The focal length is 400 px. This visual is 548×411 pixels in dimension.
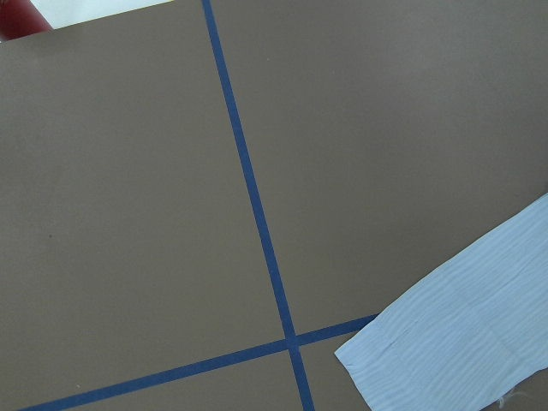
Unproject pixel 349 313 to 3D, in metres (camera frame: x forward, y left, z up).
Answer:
(0.380, -0.072, -0.101)

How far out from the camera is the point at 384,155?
41.4 cm

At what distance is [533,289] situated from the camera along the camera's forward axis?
14.96 inches

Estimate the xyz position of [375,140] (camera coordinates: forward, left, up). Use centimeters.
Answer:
(41.8, -10.6, 7.0)

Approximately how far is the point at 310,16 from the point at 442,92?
0.558 feet

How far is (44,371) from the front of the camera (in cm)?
37.2

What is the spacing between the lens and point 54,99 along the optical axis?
1.430 ft

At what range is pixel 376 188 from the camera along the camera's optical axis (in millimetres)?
406

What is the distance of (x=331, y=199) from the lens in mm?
405

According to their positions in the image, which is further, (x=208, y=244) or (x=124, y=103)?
(x=124, y=103)

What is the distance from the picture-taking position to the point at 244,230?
0.40 m

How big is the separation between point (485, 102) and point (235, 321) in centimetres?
34.6

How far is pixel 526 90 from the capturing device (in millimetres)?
428

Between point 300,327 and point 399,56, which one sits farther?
point 399,56

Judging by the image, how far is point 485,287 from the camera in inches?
15.00

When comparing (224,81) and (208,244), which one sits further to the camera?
(224,81)

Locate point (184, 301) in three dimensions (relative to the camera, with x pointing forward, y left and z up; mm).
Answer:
(384, 87, -91)

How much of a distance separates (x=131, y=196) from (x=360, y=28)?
0.31m

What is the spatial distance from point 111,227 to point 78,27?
0.789ft

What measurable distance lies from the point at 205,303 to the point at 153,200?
0.12 m

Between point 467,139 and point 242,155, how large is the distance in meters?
0.24
